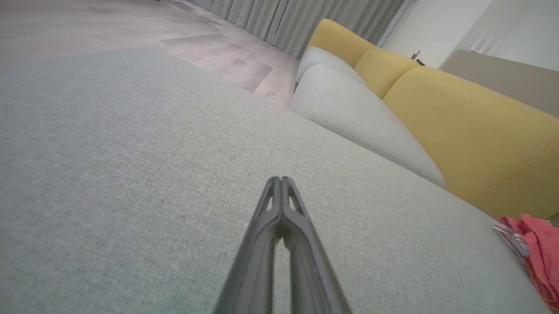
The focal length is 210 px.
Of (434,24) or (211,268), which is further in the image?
(434,24)

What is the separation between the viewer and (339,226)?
0.219 meters

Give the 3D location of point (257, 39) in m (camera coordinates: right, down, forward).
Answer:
(-0.307, -1.843, 3.074)

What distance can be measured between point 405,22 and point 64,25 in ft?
10.595

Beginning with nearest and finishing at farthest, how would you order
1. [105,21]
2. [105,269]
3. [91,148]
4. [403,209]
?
[105,269] < [91,148] < [403,209] < [105,21]

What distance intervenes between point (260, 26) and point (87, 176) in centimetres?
374.2

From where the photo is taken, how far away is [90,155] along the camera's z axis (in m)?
0.163

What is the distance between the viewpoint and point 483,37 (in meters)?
1.422

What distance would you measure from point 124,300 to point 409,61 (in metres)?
1.980

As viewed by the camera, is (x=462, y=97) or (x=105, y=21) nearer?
(x=462, y=97)

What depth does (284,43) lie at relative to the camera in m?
3.311

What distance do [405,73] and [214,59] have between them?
139.0cm

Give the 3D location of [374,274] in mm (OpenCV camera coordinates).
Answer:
(88, 100, 194)

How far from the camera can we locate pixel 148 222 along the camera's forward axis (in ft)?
0.480

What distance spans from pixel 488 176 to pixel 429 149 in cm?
29.2

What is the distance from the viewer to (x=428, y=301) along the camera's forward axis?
0.198m

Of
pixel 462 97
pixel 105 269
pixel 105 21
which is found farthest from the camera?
pixel 105 21

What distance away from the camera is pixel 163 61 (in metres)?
0.359

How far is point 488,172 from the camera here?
2.171 ft

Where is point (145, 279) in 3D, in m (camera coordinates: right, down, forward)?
(-0.080, 0.068, 0.124)

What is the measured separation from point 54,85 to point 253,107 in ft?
0.787

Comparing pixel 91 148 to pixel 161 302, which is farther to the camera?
pixel 91 148

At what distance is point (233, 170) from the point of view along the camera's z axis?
0.214m
